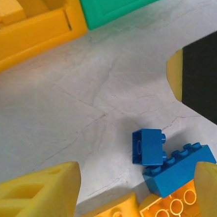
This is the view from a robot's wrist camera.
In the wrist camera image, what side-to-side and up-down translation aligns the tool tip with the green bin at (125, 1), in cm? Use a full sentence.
Pointing the fingers straight at the green bin at (125, 1) calls for a shift of 1.2 centimeters left and 7.6 centimeters up.

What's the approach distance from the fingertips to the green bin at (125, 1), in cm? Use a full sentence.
For the fingertips to be even with the green bin at (125, 1), the arm must advance 15.1 centimeters.

